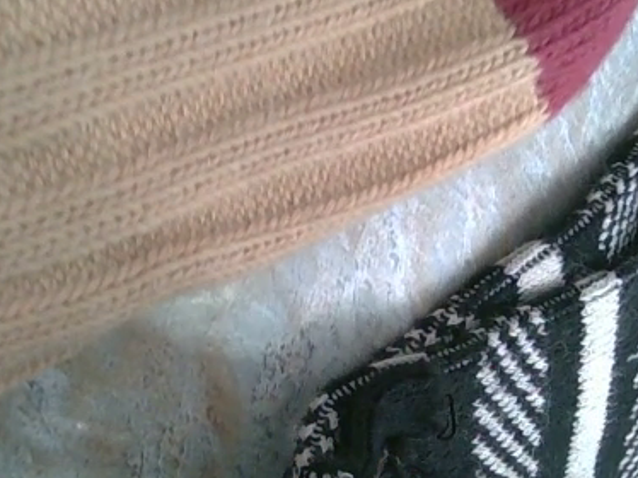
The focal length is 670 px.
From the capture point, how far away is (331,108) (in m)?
0.07

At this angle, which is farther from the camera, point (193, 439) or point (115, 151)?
point (193, 439)

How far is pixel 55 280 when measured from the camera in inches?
2.24

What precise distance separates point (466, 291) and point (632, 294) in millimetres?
37

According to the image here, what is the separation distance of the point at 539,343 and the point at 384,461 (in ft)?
0.13

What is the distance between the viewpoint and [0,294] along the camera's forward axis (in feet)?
0.18

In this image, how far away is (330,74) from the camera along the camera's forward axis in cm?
6.6

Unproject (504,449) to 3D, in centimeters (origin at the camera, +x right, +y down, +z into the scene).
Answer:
(3.2, 3.7, 11.5)

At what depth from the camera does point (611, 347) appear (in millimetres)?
123

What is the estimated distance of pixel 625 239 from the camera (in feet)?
0.41

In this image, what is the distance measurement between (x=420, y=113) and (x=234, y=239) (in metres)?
0.02

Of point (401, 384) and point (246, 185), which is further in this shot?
point (401, 384)

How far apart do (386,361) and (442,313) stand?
0.01 meters

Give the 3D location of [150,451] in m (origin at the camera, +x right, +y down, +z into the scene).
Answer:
(-0.021, 0.026, 0.082)

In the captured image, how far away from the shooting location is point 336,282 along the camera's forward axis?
9.3 centimetres

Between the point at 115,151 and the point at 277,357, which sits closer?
the point at 115,151

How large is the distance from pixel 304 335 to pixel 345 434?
0.57 inches

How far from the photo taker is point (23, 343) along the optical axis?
5.7 cm

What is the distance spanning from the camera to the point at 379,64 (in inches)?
2.65

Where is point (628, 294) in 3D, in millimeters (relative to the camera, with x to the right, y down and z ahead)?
(57, 10, 122)

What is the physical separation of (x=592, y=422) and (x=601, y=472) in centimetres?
1.6
